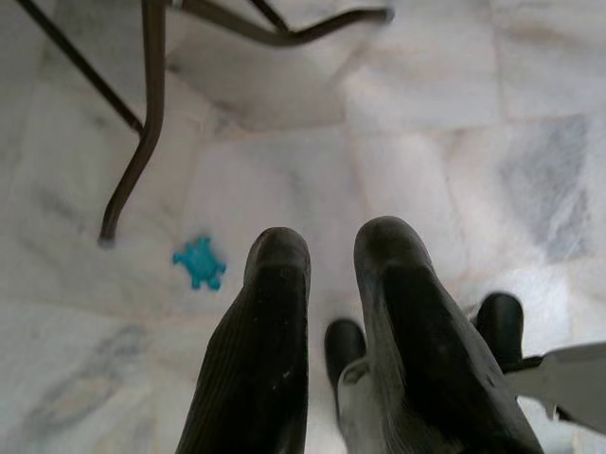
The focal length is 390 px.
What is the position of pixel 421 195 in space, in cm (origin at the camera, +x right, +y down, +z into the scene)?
(19.7, -5.1, 64.4)

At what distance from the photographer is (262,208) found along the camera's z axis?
64.5cm

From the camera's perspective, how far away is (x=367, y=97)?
25.83 inches

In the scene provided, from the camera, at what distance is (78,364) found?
0.633m

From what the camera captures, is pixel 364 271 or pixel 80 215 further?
pixel 80 215

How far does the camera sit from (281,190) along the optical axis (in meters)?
0.647

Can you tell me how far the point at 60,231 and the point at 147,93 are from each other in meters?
0.355

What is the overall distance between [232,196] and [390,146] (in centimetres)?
28.3

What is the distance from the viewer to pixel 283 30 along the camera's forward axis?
525 mm

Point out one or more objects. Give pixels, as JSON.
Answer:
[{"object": "desk leg", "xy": [143, 124]}]

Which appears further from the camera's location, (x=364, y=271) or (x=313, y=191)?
(x=313, y=191)

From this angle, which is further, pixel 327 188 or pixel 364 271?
pixel 327 188

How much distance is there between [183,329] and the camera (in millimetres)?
632

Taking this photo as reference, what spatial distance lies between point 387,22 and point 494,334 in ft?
1.803

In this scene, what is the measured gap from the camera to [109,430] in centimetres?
62.7

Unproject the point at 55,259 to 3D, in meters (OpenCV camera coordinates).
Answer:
(-0.431, 0.059, 0.647)

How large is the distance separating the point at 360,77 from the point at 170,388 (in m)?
0.619

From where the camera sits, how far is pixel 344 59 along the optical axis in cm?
66.1
